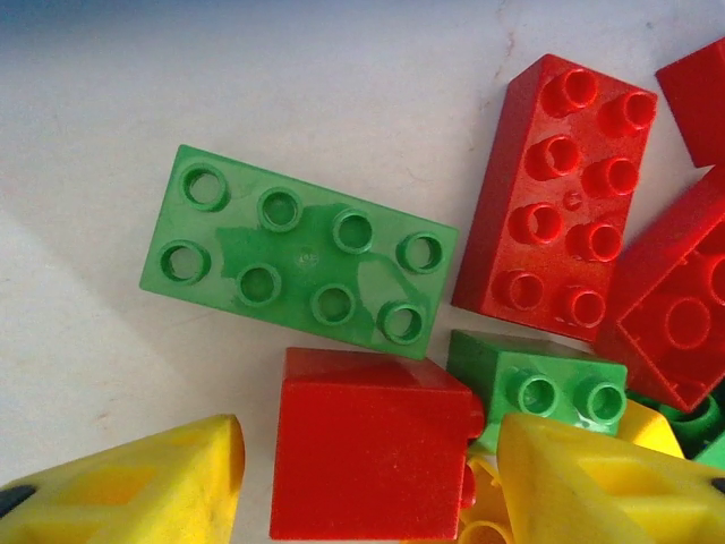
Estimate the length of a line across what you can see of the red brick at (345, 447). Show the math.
Real size ≈ 3.8 cm
Endpoints: (276, 442), (465, 458)
Size in the image = √((465 − 276)² + (458 − 442)²) = 190 px
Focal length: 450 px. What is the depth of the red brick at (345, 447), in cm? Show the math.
Distance from the camera = focal length × real size ÷ size in the image = 450 × 3.8 ÷ 190 = 9.0 cm
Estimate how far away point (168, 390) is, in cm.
11.0
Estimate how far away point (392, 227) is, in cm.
9.8
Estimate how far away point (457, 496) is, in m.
0.090
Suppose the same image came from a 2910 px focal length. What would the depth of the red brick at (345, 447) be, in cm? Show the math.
Distance from the camera = focal length × real size ÷ size in the image = 2910 × 3.8 ÷ 190 = 58.2 cm
